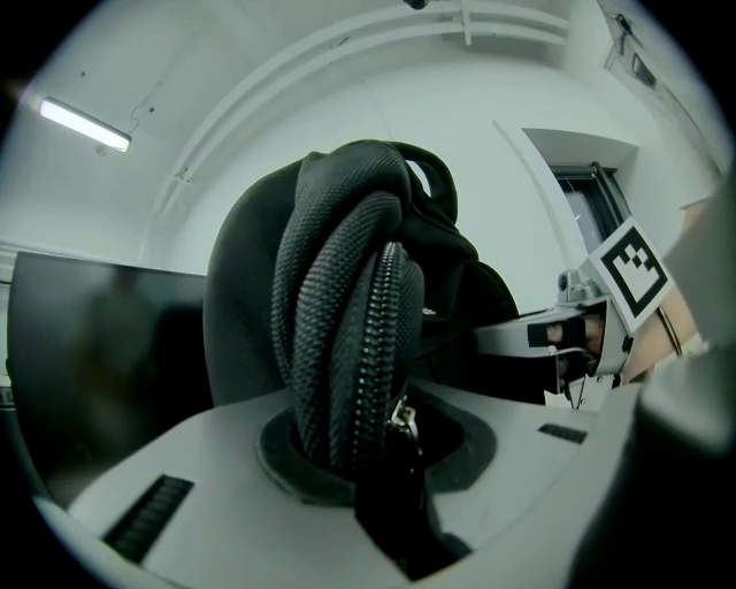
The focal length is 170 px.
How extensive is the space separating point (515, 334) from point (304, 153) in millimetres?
1273

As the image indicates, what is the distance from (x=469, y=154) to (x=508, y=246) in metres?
0.425

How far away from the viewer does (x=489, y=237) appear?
510 millimetres

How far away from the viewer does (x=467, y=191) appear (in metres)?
0.544

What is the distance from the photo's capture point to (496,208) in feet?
1.657

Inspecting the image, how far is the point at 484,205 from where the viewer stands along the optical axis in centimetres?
52.0

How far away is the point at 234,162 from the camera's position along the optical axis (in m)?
1.259

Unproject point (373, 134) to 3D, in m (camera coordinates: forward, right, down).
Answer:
(0.710, 0.018, -0.820)

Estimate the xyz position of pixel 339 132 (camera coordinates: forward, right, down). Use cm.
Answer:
(78.6, -17.3, -92.8)

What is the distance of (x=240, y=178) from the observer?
3.671 ft

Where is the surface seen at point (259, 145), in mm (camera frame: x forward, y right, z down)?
(1113, -984, -1319)

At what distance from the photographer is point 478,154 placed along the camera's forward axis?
53.3cm

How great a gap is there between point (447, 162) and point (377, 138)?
1.261ft

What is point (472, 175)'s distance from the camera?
0.540 m

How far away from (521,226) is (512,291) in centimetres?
24.0

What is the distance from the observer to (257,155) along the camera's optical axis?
1.085 meters

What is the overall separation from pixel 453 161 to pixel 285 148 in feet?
3.642
